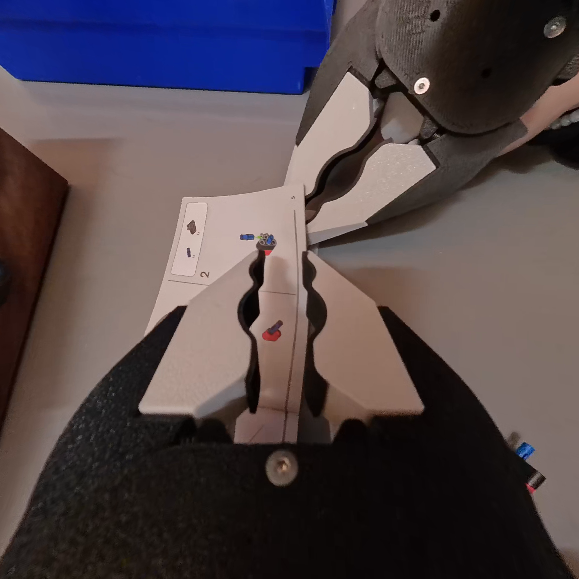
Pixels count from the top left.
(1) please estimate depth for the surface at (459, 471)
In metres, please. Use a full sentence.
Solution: From the viewpoint of this photo, the surface at (459, 471) is 0.055 m away.
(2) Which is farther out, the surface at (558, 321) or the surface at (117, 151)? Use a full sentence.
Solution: Looking at the surface at (558, 321) and the surface at (117, 151), the one further back is the surface at (117, 151).
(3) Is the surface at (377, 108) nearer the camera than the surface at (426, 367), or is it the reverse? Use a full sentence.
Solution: Between the surface at (377, 108) and the surface at (426, 367), the one closer to the camera is the surface at (426, 367).
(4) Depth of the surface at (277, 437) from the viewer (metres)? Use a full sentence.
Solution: The surface at (277, 437) appears at a camera distance of 0.158 m.
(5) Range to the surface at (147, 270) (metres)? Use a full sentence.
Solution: Judging by eye, the surface at (147, 270) is 0.188 m from the camera.
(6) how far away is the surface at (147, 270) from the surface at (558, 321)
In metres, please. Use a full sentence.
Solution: Measured point to point, the surface at (558, 321) and the surface at (147, 270) are 0.272 m apart.
